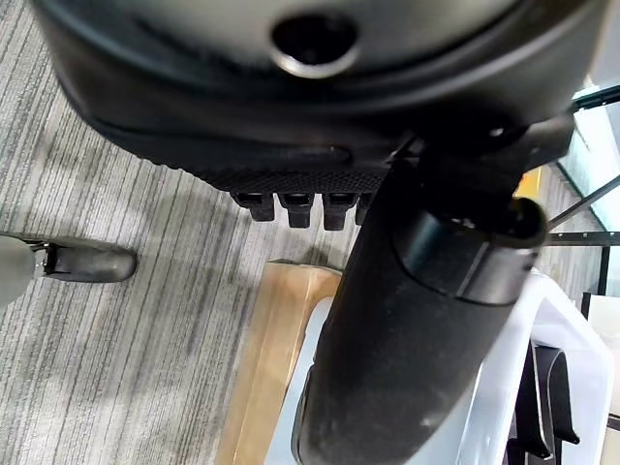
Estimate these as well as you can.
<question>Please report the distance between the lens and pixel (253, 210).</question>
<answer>About 184 mm from the camera.</answer>
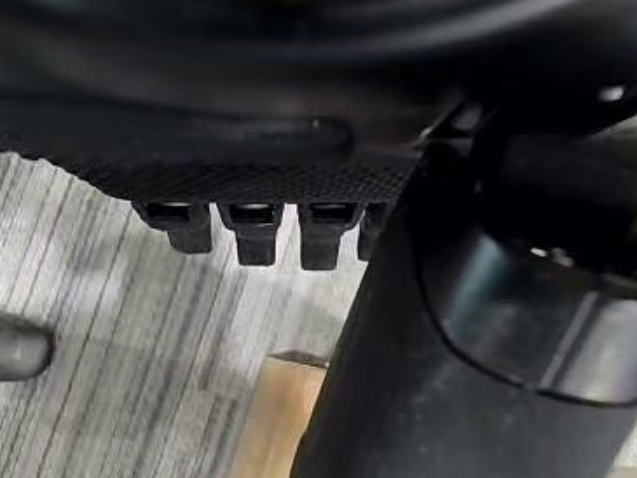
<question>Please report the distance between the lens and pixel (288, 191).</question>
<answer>About 103 mm from the camera.</answer>
